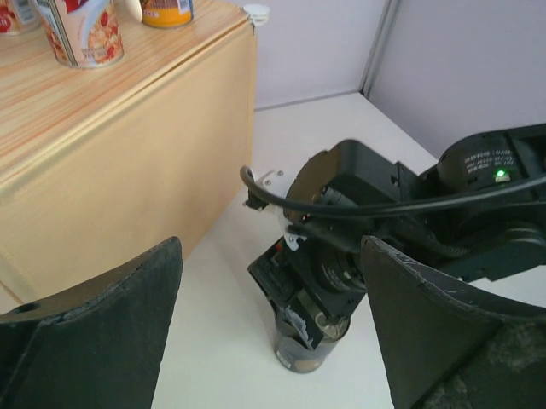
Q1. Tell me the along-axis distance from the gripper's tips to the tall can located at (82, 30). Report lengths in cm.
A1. 22.8 cm

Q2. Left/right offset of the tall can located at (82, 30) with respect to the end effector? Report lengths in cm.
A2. left: 16.9 cm

